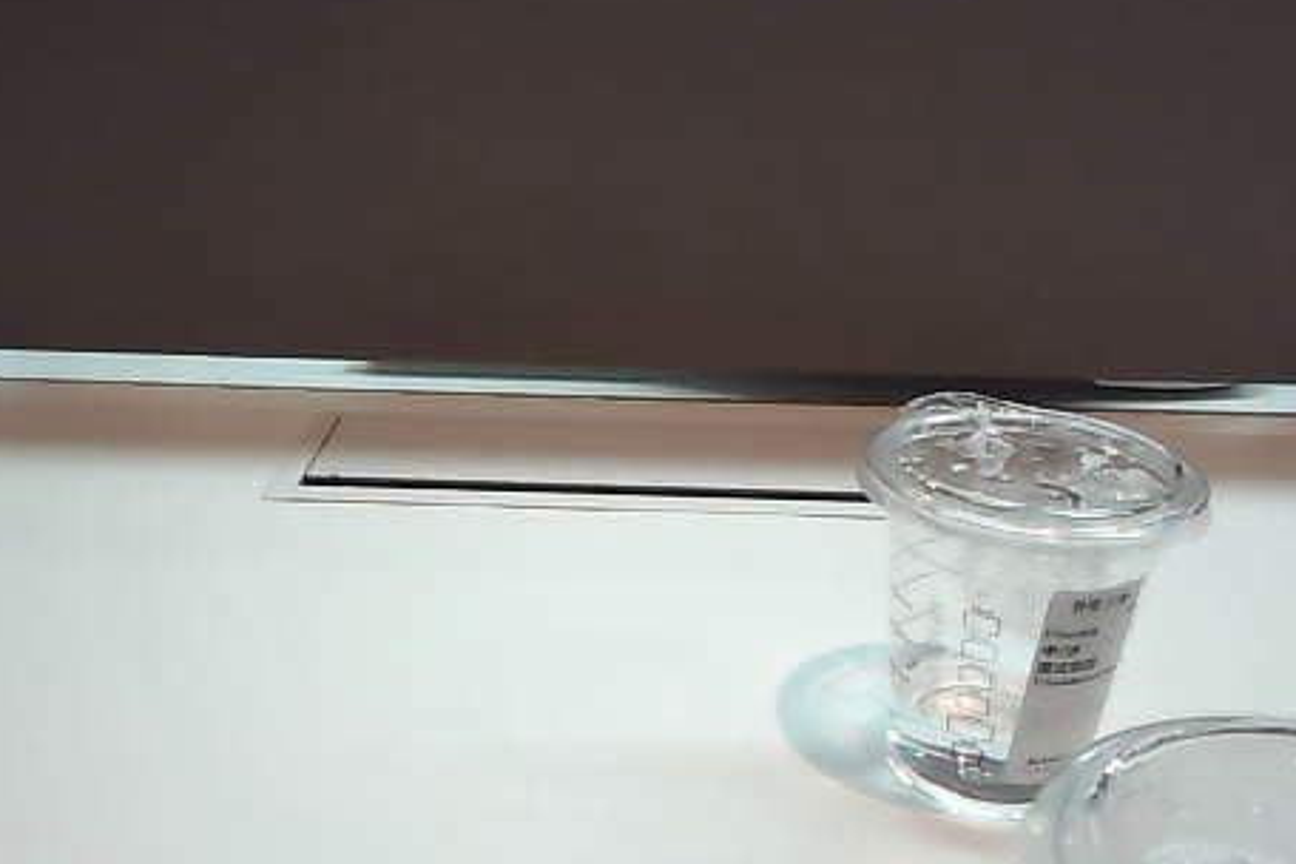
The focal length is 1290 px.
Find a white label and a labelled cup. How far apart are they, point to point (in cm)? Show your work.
White label: pixel (1087, 623), depth: about 36.7 cm
Labelled cup: pixel (1035, 518), depth: about 35.5 cm
Difference in the image plane: about 3.5 cm
Depth difference = 36.7 - 35.5 = 1.2 cm
Distance = sqrt(difference in the image plane^2 + depth difference^2) = sqrt(3.5^2 + 1.2^2) = 3.7 cm
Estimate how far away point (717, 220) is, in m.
0.684
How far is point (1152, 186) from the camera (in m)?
0.666
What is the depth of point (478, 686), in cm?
46.9
